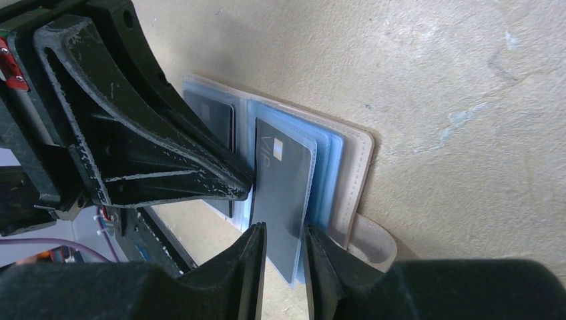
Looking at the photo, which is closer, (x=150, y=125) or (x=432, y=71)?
(x=432, y=71)

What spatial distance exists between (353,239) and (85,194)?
146 mm

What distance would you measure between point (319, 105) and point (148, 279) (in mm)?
124

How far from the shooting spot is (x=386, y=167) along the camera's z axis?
0.128 m

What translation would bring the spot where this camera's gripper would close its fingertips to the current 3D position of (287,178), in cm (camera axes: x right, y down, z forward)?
(0.1, -1.8, 1.0)

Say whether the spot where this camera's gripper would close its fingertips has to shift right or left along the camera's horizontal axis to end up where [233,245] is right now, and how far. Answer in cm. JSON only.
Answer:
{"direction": "left", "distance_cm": 1.8}

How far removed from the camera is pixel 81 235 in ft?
2.372

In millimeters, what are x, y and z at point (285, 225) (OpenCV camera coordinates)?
(-2, 36, 169)

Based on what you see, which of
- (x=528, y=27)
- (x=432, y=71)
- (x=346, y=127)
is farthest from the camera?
(x=346, y=127)

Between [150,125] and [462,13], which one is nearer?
[462,13]

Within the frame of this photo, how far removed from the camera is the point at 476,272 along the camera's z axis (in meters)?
0.032

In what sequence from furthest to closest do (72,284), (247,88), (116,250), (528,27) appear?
(116,250) → (247,88) → (528,27) → (72,284)

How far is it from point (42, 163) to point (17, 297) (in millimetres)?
132

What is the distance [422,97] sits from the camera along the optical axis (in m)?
0.111

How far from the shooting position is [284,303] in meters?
0.207

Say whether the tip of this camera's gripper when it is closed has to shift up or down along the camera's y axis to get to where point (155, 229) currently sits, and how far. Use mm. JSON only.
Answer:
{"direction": "down", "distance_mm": 56}

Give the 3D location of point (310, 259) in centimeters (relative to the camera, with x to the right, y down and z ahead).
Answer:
(0.9, 3.7, 11.3)

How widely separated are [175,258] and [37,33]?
0.287m

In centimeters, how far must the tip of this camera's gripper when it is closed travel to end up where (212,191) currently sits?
5.3

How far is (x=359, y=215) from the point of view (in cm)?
14.4

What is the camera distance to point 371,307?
0.147ft

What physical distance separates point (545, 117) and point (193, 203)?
0.251 metres

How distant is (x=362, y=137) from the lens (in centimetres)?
13.1

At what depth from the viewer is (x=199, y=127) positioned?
16.8cm

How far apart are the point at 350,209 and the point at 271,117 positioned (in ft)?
0.212

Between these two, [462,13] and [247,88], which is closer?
[462,13]

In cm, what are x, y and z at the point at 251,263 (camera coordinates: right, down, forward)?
(-1.2, 3.2, 9.3)
